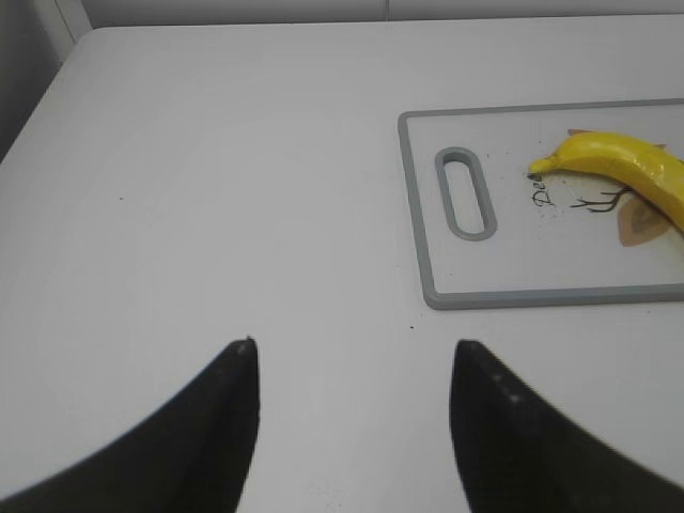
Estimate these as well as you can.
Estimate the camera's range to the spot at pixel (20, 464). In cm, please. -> Around 32.6 cm.
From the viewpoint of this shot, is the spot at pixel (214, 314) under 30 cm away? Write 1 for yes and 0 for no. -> 0
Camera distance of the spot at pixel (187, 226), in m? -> Around 0.446 m.
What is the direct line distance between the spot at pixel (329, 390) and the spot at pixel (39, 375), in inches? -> Around 7.9 in.
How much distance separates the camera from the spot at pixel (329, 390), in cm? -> Around 35.0 cm.
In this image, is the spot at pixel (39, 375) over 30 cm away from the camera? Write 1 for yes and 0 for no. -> 1
